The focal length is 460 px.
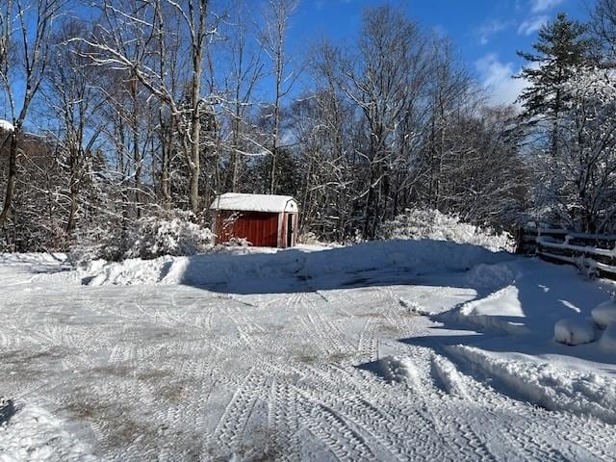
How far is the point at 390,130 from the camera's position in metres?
26.3

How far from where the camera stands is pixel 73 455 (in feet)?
9.84

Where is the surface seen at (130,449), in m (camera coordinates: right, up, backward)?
(-1.21, -1.49, -3.10)

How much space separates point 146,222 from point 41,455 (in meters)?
10.0

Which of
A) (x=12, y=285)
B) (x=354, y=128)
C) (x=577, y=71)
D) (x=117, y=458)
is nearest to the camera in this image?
(x=117, y=458)

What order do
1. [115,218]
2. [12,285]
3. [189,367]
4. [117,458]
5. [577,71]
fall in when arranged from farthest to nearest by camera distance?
[115,218] → [577,71] → [12,285] → [189,367] → [117,458]

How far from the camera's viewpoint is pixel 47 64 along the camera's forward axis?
1847 centimetres

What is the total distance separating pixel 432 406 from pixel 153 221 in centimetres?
1040

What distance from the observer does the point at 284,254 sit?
1259 centimetres

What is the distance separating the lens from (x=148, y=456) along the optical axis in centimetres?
301

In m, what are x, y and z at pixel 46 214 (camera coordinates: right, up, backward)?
(-13.63, 0.88, -23.78)

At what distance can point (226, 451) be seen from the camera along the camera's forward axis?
305 centimetres

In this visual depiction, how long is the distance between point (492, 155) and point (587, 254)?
70.5 feet

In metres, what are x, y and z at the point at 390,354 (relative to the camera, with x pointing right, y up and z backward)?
(0.93, -1.39, -5.14)

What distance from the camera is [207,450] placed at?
10.1 ft

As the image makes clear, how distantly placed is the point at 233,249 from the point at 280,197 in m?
8.34

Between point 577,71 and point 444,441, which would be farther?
point 577,71

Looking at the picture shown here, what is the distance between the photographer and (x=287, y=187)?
35562 mm

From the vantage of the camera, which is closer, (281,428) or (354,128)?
(281,428)

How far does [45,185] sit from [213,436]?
2596 centimetres

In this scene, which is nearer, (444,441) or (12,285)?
(444,441)

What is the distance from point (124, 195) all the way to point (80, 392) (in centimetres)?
1382

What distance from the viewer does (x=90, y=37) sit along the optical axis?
52.7 feet
